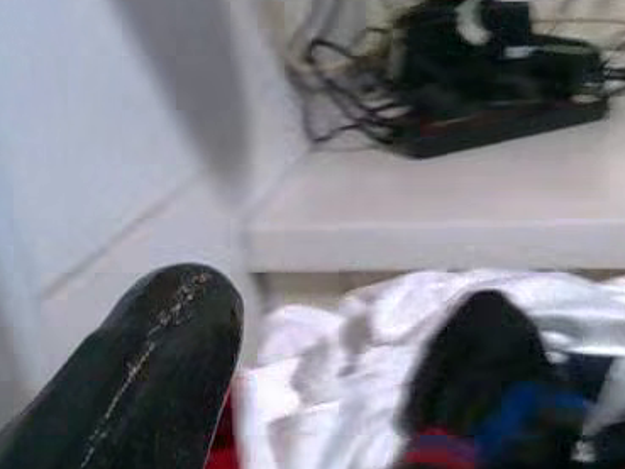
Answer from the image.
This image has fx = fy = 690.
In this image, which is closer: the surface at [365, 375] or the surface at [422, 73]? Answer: the surface at [365, 375]
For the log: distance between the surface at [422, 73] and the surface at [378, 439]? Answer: 59.3 cm
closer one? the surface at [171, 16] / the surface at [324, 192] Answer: the surface at [171, 16]
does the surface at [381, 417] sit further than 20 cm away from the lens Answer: yes
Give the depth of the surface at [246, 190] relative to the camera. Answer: 49.6 cm
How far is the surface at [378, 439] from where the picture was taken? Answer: 26.7 cm
